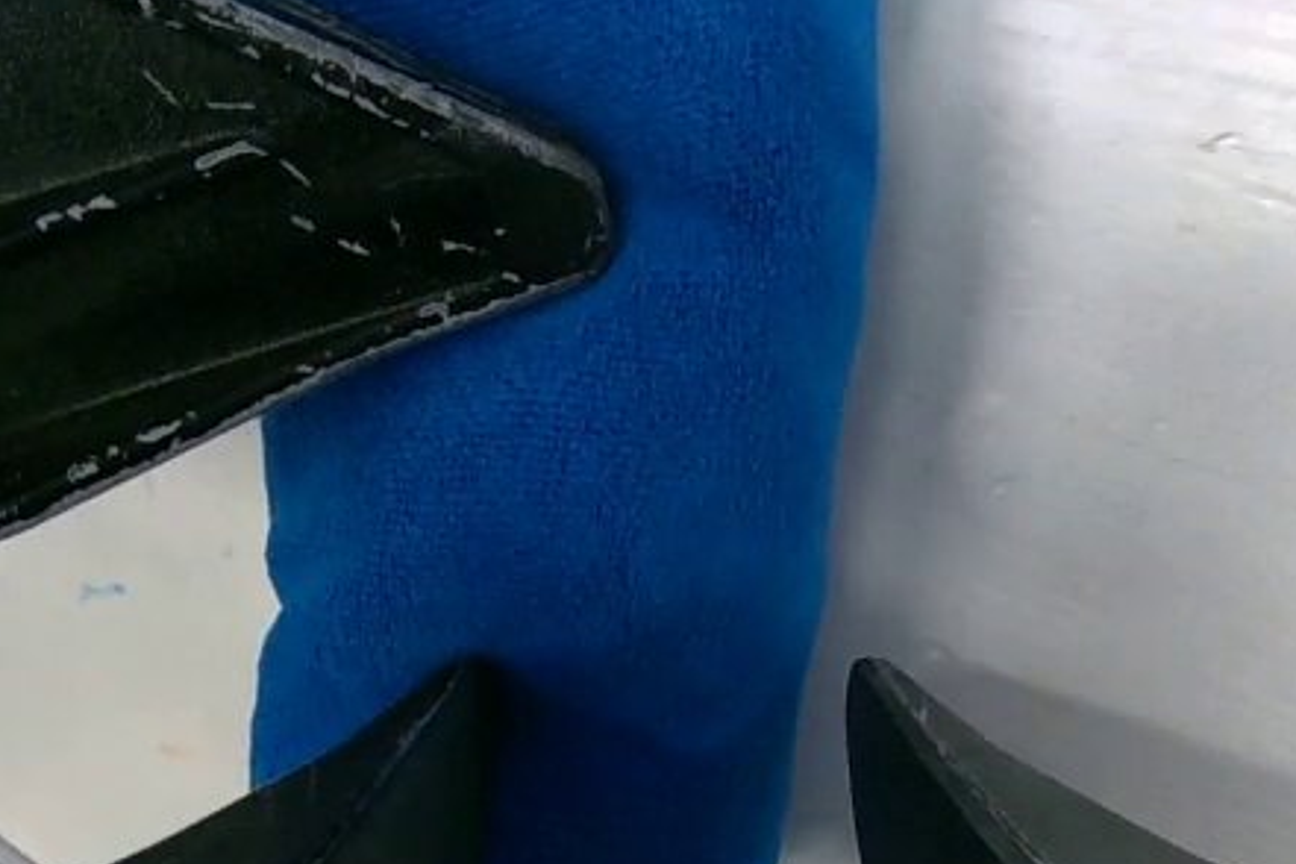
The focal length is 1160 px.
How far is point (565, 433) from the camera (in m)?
0.13
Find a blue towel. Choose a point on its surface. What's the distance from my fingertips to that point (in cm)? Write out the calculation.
Where the fingertips would meet: at (668, 686), depth ≈ 14.9 cm
Blue towel: at (574, 498), depth ≈ 12.7 cm
Ahead = object depth - fingertip depth = 12.7 - 14.9 = -2.2 cm
Right of the fingertips ≈ -1.0 cm
Down from the fingertips ≈ -2.3 cm
Total distance = √(ahead² + right² + down²) = √((-2.2)² + (-1.0)² + (-2.3)²) = 3.3 cm
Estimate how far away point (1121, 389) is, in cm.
14.3
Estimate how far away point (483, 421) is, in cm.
12.7
